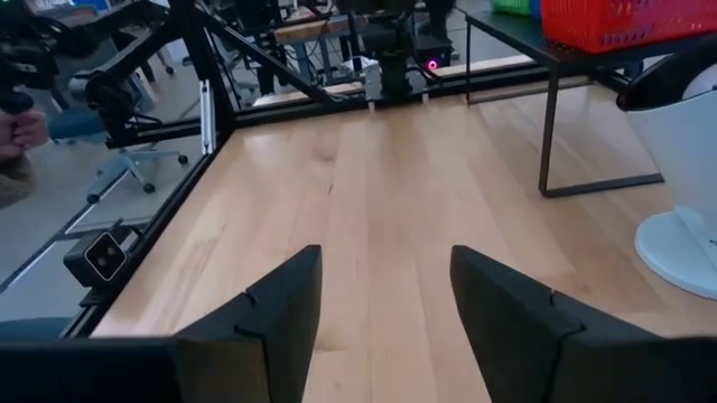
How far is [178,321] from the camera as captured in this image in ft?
1.162

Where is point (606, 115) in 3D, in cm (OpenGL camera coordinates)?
(37.7, 12.8, -54.7)

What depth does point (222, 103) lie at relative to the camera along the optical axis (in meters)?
0.743

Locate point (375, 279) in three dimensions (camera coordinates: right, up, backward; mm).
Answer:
(18, -78, -356)

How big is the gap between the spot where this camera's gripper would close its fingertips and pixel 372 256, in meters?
0.278

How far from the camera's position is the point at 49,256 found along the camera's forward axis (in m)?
2.049

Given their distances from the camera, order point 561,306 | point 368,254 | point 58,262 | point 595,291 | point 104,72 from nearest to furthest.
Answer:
point 561,306 < point 595,291 < point 368,254 < point 104,72 < point 58,262

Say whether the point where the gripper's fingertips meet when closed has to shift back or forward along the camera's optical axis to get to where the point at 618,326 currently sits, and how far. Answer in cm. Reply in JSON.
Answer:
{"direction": "back", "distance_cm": 4.8}

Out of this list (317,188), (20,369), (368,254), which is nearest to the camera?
(20,369)

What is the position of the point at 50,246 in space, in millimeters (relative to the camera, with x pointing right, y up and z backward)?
(-1812, -277, -2127)

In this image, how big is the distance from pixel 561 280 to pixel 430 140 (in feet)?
1.027

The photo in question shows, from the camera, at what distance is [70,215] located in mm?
2398

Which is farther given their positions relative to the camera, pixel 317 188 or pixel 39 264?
pixel 39 264

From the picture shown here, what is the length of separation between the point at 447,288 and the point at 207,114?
1.903 feet

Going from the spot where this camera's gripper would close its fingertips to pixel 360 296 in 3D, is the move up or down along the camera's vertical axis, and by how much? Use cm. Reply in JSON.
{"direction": "down", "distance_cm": 7.2}

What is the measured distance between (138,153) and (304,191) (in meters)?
2.829

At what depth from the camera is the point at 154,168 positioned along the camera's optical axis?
9.238 feet

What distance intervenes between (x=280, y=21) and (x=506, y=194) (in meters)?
1.881

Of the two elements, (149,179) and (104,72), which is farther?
(149,179)

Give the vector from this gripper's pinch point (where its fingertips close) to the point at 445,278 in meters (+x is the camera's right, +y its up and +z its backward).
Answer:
(0.072, -0.055, -0.234)

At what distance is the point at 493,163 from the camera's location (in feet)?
1.609

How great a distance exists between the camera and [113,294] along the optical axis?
1.317 ft

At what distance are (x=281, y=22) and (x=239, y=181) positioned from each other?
1.643 meters

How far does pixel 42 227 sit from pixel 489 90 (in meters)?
2.841

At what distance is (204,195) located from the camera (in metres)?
0.557

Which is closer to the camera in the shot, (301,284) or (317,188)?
(301,284)

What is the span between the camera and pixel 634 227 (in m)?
0.354
